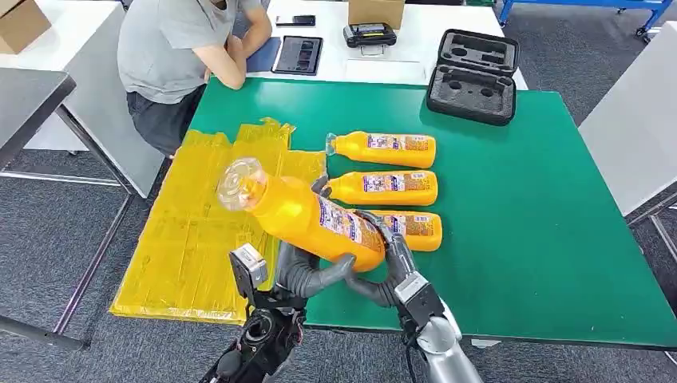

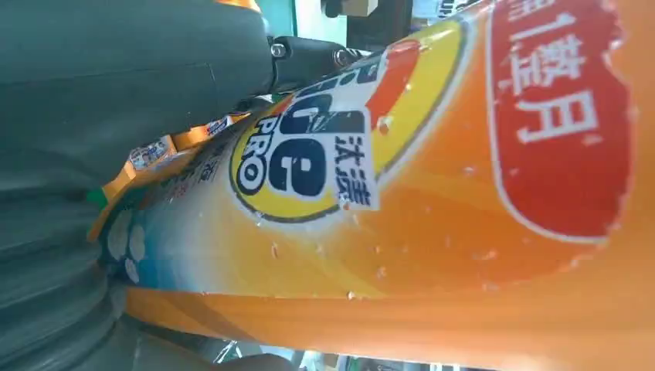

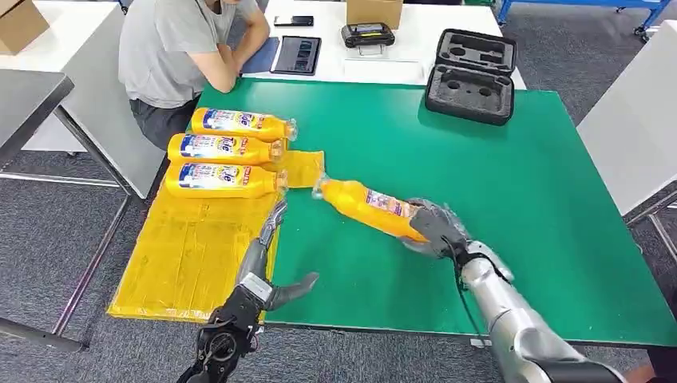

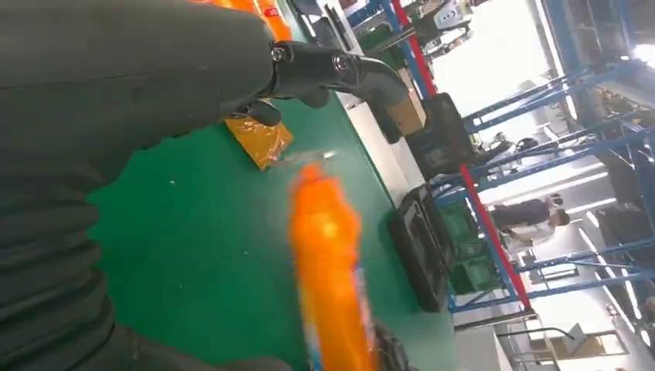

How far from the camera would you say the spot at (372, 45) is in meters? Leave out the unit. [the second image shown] 1.83
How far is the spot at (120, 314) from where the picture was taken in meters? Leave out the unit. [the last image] 0.25
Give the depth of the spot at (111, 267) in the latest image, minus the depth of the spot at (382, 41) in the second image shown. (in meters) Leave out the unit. -1.54
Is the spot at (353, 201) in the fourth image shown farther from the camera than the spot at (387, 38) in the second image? Nope.
